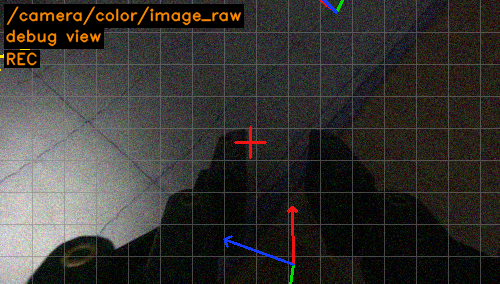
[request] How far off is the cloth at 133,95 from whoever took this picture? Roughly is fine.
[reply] 14 centimeters
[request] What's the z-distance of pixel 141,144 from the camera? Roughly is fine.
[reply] 12 centimeters
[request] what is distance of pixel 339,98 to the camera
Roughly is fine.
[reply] 13 centimeters
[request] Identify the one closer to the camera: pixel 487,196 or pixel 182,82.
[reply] pixel 487,196
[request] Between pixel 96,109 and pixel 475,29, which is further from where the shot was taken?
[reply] pixel 475,29
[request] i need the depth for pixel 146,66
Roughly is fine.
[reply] 15 centimeters
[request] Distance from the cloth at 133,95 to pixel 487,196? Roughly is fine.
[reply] 15 centimeters
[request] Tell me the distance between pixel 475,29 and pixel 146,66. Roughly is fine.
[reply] 18 centimeters
